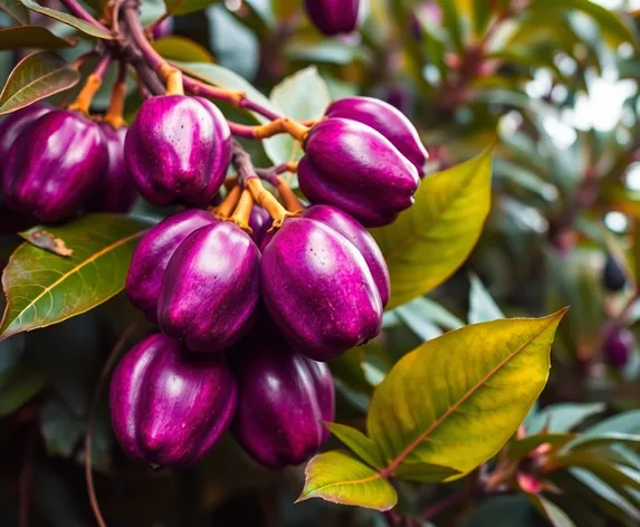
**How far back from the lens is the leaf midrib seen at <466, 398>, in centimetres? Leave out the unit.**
35.6

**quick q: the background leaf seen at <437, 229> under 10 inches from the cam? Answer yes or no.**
no

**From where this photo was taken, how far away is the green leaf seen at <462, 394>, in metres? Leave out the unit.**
0.356

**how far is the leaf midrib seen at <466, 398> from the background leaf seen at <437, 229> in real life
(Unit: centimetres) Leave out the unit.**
7.7

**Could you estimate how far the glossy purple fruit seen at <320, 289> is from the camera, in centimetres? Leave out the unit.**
31.1

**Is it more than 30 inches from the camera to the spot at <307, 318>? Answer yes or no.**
no

